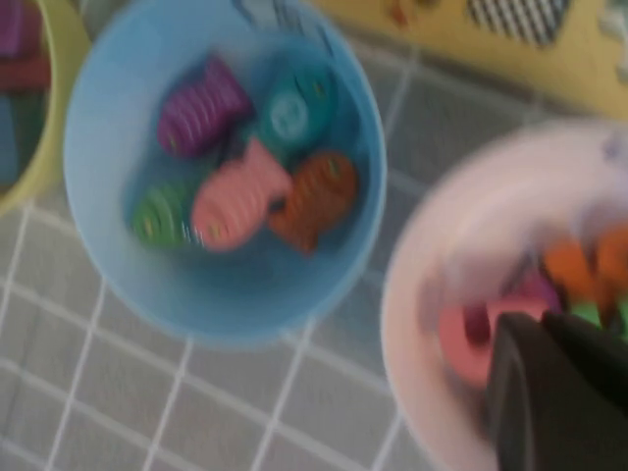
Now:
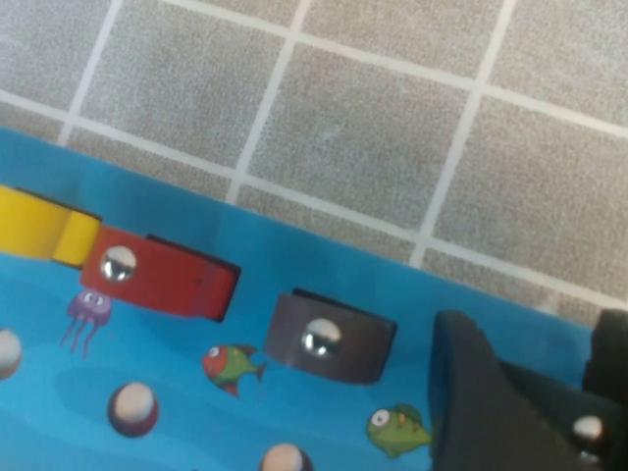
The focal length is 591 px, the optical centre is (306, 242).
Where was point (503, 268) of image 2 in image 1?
out of view
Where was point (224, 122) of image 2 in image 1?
out of view
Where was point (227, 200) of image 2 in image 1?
out of view
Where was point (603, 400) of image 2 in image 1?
on the gripper
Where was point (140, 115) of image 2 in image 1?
out of view
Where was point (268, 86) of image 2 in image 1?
out of view
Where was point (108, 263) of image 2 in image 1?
out of view
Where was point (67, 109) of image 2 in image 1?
out of view
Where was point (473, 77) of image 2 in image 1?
out of view
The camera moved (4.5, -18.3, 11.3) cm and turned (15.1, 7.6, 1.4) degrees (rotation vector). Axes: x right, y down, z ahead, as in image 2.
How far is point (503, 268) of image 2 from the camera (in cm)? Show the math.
Same point in image 1: out of view, so can't triangulate
Depth ≈ 14.4 cm
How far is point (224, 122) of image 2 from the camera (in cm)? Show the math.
Same point in image 1: out of view, so can't triangulate
Depth ≈ 15.9 cm
